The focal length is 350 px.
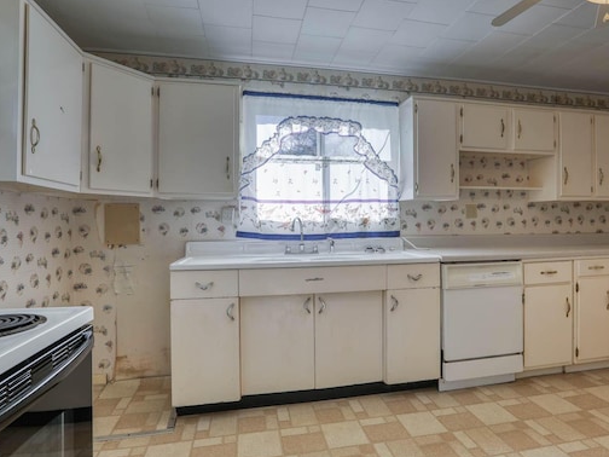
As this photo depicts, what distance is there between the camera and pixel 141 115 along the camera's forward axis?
2.21 m

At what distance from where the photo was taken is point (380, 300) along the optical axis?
2295mm

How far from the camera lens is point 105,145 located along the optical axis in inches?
81.1

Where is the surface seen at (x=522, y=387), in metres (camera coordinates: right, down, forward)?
(1.51, 1.09, 2.40)

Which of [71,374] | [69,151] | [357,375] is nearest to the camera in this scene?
[71,374]

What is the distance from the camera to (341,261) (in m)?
2.20

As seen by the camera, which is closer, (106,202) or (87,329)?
(87,329)

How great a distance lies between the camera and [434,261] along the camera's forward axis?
2327 mm

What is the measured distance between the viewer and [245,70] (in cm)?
267

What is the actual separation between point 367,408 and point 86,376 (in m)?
1.62

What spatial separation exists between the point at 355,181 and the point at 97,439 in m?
2.24

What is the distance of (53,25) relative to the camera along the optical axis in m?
1.63

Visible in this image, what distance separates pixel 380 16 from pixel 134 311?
8.34 feet

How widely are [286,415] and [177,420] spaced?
64cm

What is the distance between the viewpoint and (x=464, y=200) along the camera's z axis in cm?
296

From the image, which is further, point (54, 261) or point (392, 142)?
point (392, 142)

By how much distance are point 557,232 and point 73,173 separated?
3723mm

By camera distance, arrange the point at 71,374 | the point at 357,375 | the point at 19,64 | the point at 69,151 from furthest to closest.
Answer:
the point at 357,375
the point at 69,151
the point at 19,64
the point at 71,374

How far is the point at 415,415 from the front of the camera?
6.86 ft

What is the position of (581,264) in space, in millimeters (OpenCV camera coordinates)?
(2043, 260, 2512)

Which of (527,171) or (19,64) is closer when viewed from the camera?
(19,64)

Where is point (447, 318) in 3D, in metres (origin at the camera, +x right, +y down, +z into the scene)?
(0.96, 0.60, 2.33)

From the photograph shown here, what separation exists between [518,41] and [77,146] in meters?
2.81
